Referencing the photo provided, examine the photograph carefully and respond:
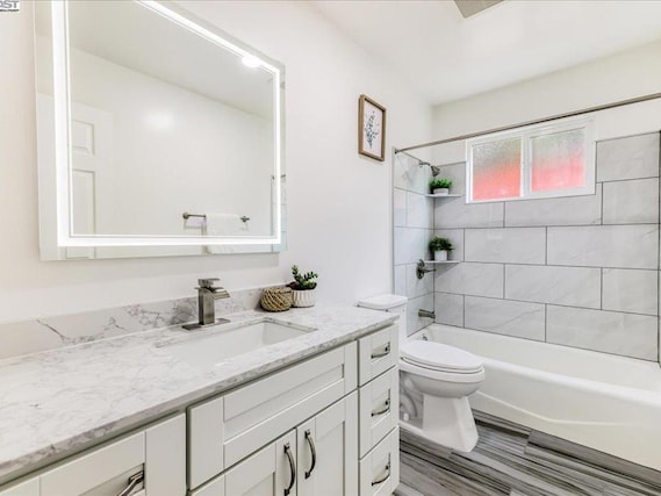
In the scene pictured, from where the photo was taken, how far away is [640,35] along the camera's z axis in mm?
2115

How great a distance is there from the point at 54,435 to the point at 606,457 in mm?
2510

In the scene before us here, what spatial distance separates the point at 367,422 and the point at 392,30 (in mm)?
2195

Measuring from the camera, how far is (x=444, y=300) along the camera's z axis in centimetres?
306

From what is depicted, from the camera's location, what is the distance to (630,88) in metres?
2.30

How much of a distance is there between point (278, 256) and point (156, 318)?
0.62 m

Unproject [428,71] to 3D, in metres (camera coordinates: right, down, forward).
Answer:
(0.76, -1.38, 2.48)

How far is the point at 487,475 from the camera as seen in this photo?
165 centimetres

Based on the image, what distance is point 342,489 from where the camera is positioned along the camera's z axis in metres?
1.13

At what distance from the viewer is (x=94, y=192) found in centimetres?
97

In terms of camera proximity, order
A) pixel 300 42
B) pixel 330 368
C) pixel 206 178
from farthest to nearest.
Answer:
pixel 300 42, pixel 206 178, pixel 330 368

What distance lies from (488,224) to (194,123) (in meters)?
2.53

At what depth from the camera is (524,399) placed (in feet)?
6.81

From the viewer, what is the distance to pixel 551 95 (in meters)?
2.58

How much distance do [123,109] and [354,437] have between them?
1.43 meters

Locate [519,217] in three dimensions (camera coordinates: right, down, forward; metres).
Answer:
(1.58, -0.25, 2.70)

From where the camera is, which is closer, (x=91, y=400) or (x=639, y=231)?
(x=91, y=400)

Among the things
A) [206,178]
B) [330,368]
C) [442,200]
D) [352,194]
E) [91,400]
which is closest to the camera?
[91,400]

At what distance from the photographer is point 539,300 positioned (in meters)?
2.62

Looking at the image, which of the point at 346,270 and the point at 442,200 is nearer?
the point at 346,270

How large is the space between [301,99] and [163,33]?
0.70 metres

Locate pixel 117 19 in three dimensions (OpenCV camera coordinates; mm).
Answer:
(-724, -777, 1030)

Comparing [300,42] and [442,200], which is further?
[442,200]
